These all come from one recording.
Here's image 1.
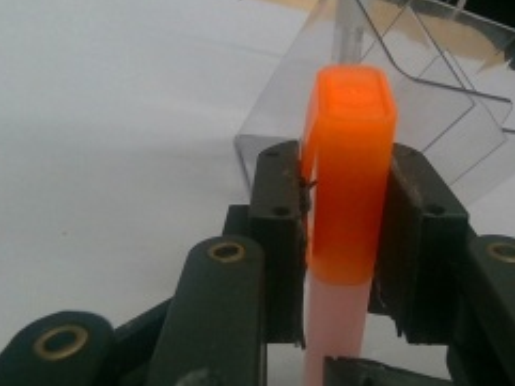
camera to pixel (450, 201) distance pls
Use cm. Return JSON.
{"answer_cm": 7.8}
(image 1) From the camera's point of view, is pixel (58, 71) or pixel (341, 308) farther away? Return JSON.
{"answer": "pixel (58, 71)"}
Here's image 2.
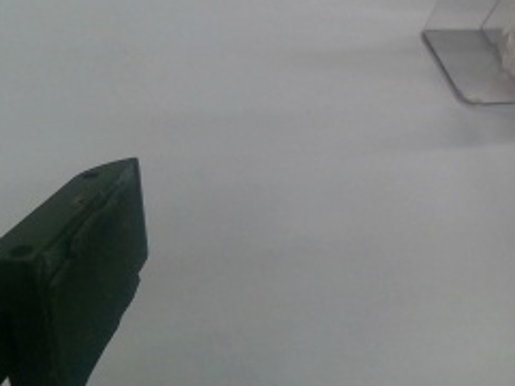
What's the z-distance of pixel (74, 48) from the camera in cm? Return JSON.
{"answer_cm": 20.8}
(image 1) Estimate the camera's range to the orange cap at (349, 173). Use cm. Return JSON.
{"answer_cm": 8.8}
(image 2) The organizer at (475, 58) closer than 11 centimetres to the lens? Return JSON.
{"answer": false}
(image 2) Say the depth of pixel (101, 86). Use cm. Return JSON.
{"answer_cm": 19.8}
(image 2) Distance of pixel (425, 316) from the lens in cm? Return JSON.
{"answer_cm": 16.2}
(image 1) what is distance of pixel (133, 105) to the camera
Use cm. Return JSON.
{"answer_cm": 22.5}
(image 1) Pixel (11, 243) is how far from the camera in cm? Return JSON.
{"answer_cm": 16.5}
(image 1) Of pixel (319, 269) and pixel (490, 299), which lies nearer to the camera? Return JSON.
{"answer": "pixel (490, 299)"}
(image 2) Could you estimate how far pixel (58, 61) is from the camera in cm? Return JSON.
{"answer_cm": 20.2}
